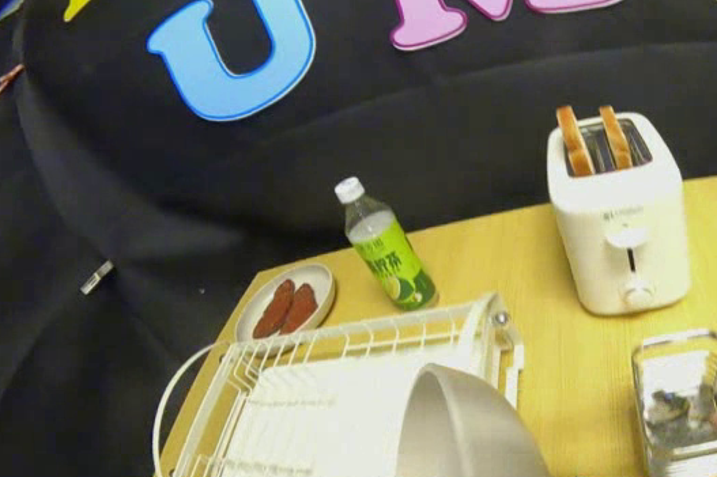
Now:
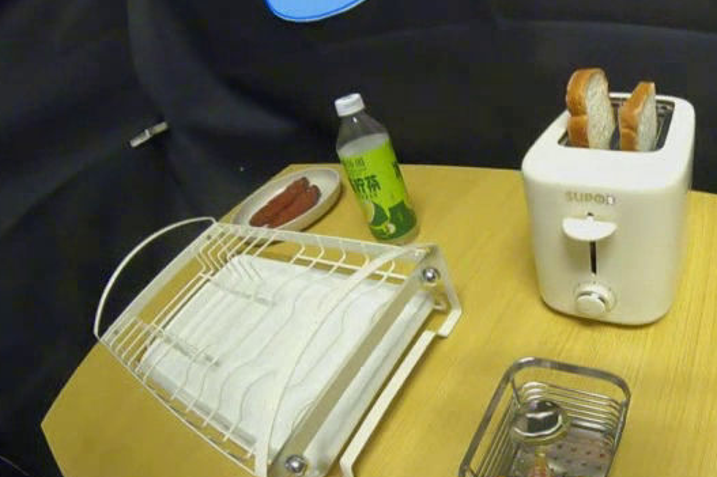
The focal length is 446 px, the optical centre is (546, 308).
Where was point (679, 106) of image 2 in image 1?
[636, 119]
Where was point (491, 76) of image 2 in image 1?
[438, 133]
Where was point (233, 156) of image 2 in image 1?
[190, 281]
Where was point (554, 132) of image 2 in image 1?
[559, 168]
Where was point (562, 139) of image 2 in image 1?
[570, 172]
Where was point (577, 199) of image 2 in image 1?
[613, 216]
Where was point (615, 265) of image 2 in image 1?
[651, 260]
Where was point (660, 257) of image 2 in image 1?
[681, 242]
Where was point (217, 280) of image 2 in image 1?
[254, 398]
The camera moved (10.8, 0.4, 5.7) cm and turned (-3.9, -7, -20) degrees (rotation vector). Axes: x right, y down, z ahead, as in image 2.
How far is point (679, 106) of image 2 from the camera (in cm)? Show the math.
In image 1: (636, 119)
Lens distortion: too large to triangulate
Depth ≈ 36.2 cm
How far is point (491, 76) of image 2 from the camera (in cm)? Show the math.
In image 1: (438, 133)
Lens distortion: too large to triangulate
Depth ≈ 55.2 cm
